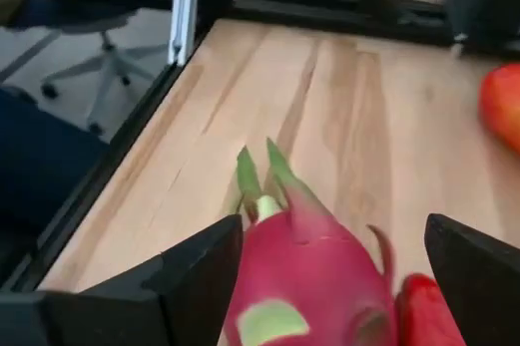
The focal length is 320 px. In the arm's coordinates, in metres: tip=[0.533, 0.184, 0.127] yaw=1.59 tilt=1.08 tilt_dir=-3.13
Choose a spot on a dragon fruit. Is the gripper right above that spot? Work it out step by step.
Dragon fruit: at (311, 281)
Spot straight below the gripper: (325, 286)
Offset right in the image ≈ -0.006 m
Offset up in the image ≈ 0.002 m
Image right, in the arm's axes = (cos(yaw), sin(yaw)) = (cos(1.59), sin(1.59)) = (-0.019, 1.000)
Image up, in the arm's axes = (-sin(yaw), cos(yaw)) = (-1.000, -0.019)
Move = offset right * image right + offset up * image up = -0.006 * (-0.019, 1.000) + 0.002 * (-1.000, -0.019) = (-0.002, -0.006) m
New position = tip + move = (0.533, 0.184) + (-0.002, -0.006) = (0.531, 0.178) m
Distance to move = sqrt((-0.002)^2 + (-0.006)^2) = 0.006 m
Lined up (within 0.02 m)? 0.006 < 0.02, so yes
